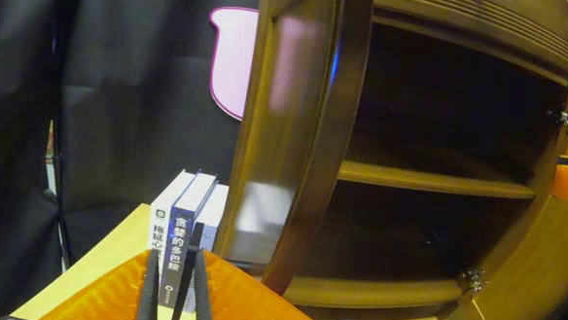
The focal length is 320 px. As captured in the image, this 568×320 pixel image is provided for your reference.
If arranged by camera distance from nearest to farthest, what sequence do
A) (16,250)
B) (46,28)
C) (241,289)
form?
(241,289), (46,28), (16,250)

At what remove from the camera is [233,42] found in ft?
2.029

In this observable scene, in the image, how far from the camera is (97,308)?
0.083 metres

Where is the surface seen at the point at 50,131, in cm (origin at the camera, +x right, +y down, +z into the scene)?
(-47.3, -5.2, 50.3)

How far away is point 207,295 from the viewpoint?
109 millimetres

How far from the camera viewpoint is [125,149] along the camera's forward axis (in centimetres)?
64.7

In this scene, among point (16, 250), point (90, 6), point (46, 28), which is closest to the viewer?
point (46, 28)

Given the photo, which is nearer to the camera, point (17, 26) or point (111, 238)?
point (17, 26)

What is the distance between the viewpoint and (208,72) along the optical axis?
2.125 feet

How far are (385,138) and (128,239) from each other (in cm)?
63.7

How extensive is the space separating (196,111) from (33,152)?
0.380 meters

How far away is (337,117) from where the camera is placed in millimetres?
154

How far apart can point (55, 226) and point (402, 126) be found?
0.880m

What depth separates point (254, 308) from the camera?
103 millimetres

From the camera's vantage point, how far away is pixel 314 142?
0.163 meters

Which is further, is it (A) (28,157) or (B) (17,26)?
(A) (28,157)

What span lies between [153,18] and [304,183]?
0.563m

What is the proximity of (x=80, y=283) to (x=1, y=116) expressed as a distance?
1.286 ft

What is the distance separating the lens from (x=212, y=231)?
1.377 ft

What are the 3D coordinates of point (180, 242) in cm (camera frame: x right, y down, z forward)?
(-14.4, 14.4, 43.2)

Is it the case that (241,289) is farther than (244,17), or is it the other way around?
(244,17)

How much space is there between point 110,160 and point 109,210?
172mm

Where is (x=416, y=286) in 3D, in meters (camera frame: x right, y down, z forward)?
(0.260, 0.262, 0.490)
